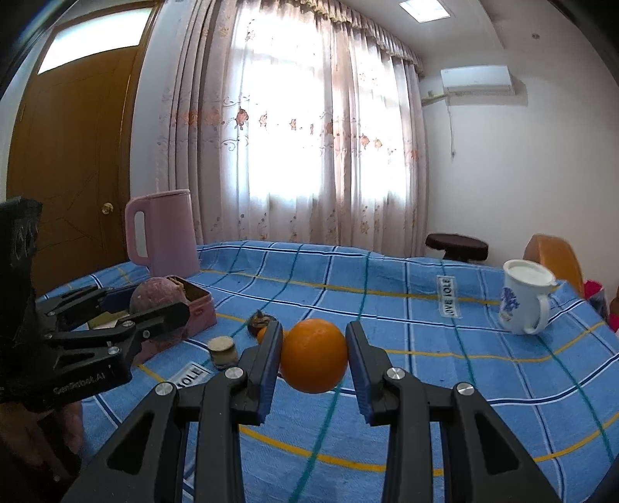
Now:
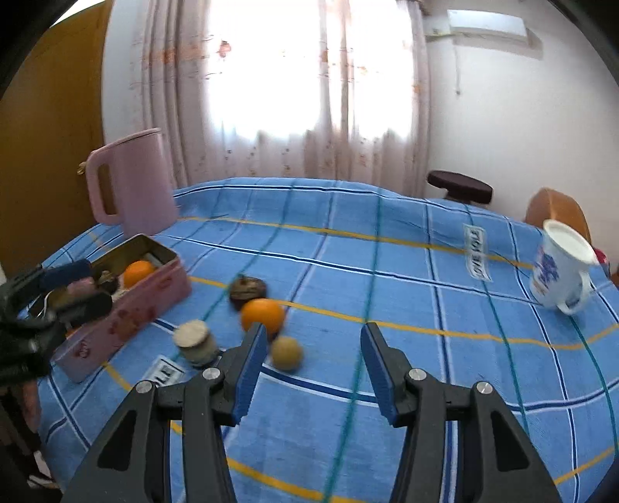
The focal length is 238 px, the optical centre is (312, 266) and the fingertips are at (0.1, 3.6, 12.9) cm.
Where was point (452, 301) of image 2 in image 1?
[421, 333]
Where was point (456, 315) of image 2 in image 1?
[423, 341]
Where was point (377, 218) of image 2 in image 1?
[365, 276]
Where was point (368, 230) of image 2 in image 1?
[357, 285]
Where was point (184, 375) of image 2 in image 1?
[209, 376]
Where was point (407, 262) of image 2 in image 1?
[388, 308]
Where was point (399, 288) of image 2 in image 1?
[379, 325]
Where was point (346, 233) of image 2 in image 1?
[340, 287]
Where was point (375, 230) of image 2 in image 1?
[363, 285]
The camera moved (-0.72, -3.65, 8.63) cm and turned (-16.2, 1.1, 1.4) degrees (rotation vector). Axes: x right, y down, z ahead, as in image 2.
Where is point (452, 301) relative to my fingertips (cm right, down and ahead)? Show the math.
In image 1: (421, 333)
Lens distortion: too large to triangulate
Estimated depth ≈ 22.9 cm
Right of the camera ≈ 15.6 cm
Down from the camera ≈ 3.9 cm
From the fingertips = (right, down, depth) - fingertips = (15.6, 3.9, 22.9) - (0.1, 3.6, 12.9) = (15.5, 0.3, 10.0) cm
If I closed now, would that point be between the fingertips? no
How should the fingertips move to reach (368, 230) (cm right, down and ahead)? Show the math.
In image 1: (357, 285)
Lens distortion: small
With the camera's turn undone = (357, 285) rotated by (16.2, -1.1, -1.4) degrees = (353, 216)
Disparity in x = 353 - 368 = -15 px
Pixels from centre = 353 - 312 = 41 px
Depth = (focal length × move right - pixels from centre × move ahead) / disparity = (238 × (-0.72) - 41 × 8.63) / (-15) = (-171.36 - 353.83) / (-15) = -525.19 / (-15) = 35.0 cm
Right of the camera ≈ 8.5 cm
Down from the camera ≈ -5.5 cm
From the fingertips = (right, down, depth) - fingertips = (8.5, -5.5, 35.0) - (0.1, 3.6, 12.9) = (8.4, -9.1, 22.1) cm
If I closed now, would that point be between the fingertips? no
